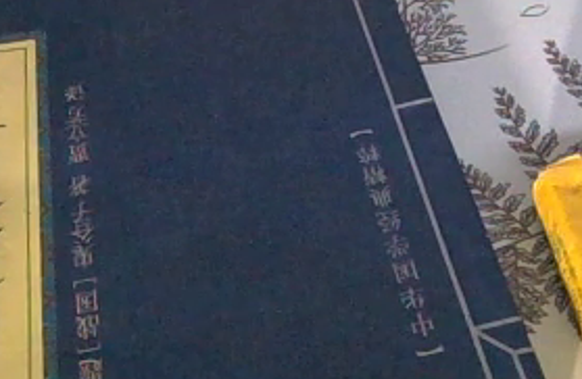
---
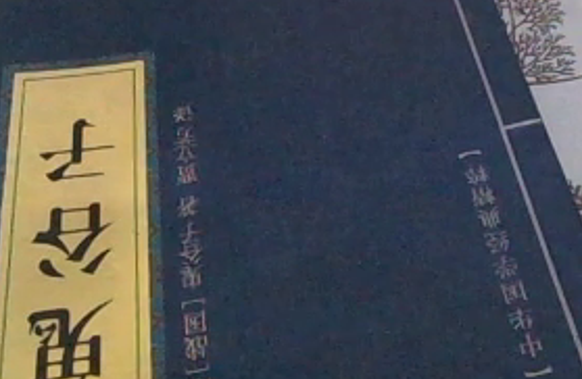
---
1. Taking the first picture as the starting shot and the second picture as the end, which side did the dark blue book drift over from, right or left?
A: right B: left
B
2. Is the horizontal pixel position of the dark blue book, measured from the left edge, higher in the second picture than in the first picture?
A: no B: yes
B
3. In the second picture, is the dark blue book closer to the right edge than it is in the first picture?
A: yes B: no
A
